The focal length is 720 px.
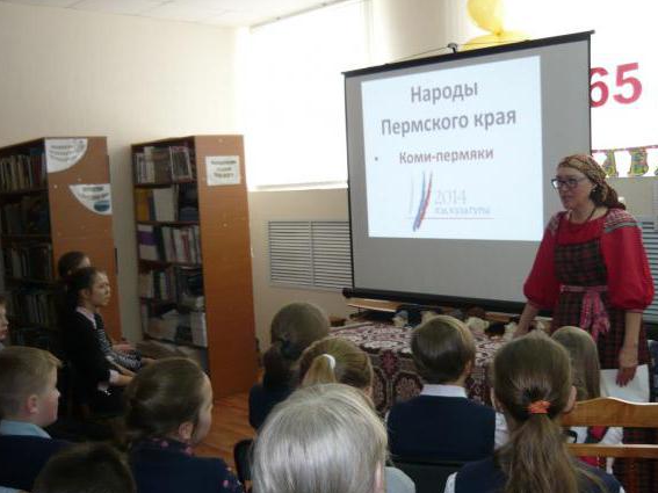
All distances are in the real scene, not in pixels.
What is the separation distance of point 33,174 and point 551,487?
187 inches

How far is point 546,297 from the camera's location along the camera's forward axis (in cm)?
321

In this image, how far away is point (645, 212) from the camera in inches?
157

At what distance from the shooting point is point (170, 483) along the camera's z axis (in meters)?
1.58

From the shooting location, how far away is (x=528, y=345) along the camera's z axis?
160cm

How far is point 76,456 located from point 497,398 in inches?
35.0

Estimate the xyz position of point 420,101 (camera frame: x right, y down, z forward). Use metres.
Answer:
(0.54, -0.86, 4.30)

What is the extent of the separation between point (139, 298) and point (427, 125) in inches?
124

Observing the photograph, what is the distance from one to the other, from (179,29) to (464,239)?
3.53 metres

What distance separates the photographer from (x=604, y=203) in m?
2.99

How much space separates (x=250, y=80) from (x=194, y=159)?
1628 millimetres

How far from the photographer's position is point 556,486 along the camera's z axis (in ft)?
4.36

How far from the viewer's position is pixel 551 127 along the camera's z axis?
12.1 ft

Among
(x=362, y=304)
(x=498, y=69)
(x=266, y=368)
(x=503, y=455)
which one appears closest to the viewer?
(x=503, y=455)

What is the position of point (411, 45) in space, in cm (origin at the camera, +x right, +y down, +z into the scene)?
(59, -145, 524)

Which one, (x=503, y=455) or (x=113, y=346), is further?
(x=113, y=346)

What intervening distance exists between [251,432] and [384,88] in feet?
7.80

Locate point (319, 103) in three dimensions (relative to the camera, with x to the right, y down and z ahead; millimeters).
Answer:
(-79, -1190, 6033)

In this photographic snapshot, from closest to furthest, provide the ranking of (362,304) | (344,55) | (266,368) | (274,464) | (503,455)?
1. (274,464)
2. (503,455)
3. (266,368)
4. (362,304)
5. (344,55)

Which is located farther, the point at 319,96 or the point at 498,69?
the point at 319,96

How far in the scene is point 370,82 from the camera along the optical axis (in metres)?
4.60

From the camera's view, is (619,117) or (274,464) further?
(619,117)

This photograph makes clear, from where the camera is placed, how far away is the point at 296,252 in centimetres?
623
